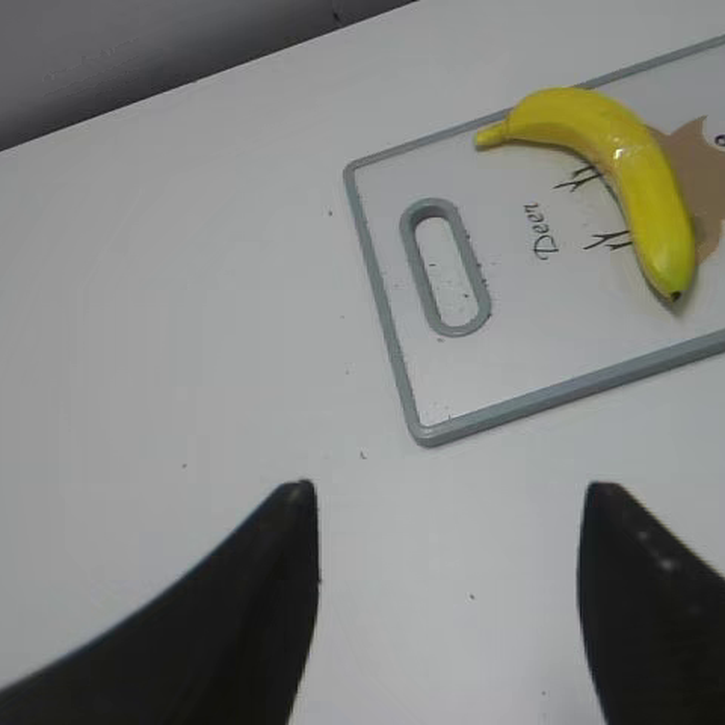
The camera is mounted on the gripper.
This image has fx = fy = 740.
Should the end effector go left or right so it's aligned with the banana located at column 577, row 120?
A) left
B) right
B
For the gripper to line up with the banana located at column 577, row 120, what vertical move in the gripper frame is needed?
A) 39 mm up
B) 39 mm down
A
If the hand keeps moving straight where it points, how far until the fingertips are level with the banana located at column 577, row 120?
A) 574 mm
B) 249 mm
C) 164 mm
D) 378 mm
D
